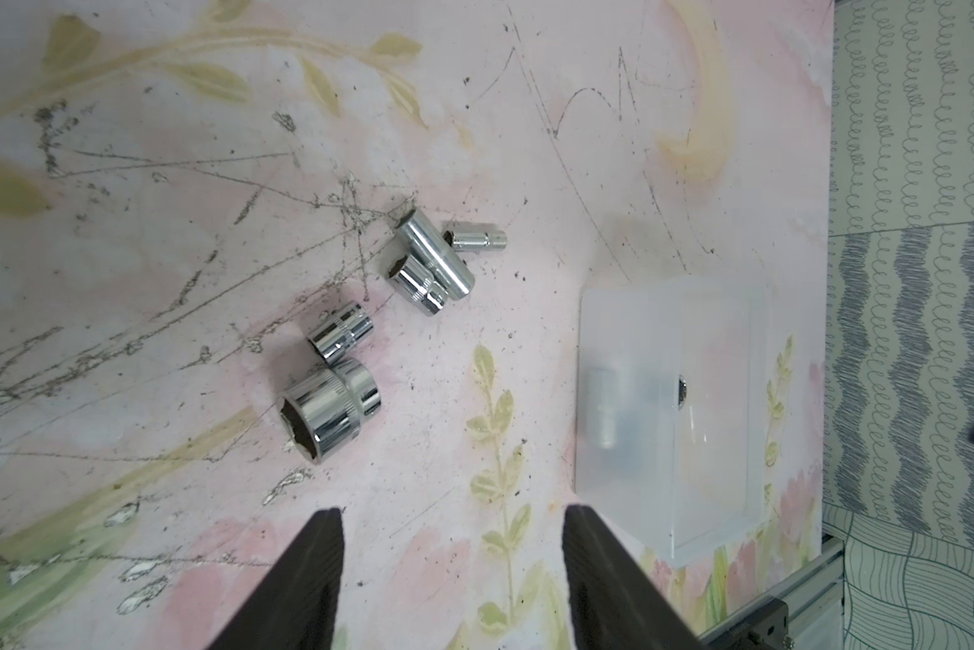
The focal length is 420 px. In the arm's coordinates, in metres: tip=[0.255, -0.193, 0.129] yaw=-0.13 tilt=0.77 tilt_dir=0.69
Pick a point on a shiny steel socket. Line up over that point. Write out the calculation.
Shiny steel socket: pixel (333, 401)
Going straight down, the gripper lands at: (336, 446)
Gap right in the image: about -0.001 m
Gap up in the image: about 0.016 m
Image right, in the arm's axes = (cos(yaw), sin(yaw)) = (cos(-0.13), sin(-0.13)) = (0.992, -0.130)
Image up, in the arm's axes = (-sin(yaw), cos(yaw)) = (0.130, 0.992)
Move = gap right * image right + gap up * image up = -0.001 * (0.992, -0.130) + 0.016 * (0.130, 0.992) = (0.001, 0.016) m
Goal = tip + move = (0.255, -0.193) + (0.001, 0.016) = (0.256, -0.177) m
Length of the move = sqrt(0.001^2 + 0.016^2) = 0.016 m
Lined up before the move (within 0.02 m)? 0.016 < 0.02, so yes
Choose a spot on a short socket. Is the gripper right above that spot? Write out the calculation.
Short socket: pixel (413, 278)
Going straight down, the gripper lands at: (336, 446)
Gap right in the image: about 0.040 m
Gap up in the image: about 0.064 m
Image right, in the arm's axes = (cos(yaw), sin(yaw)) = (cos(-0.13), sin(-0.13)) = (0.992, -0.130)
Image up, in the arm's axes = (-sin(yaw), cos(yaw)) = (0.130, 0.992)
Move = gap right * image right + gap up * image up = 0.040 * (0.992, -0.130) + 0.064 * (0.130, 0.992) = (0.048, 0.058) m
Goal = tip + move = (0.255, -0.193) + (0.048, 0.058) = (0.303, -0.135) m
Length of the move = sqrt(0.048^2 + 0.058^2) = 0.075 m
Lined up (within 0.02 m)? 0.075 >= 0.02, so no
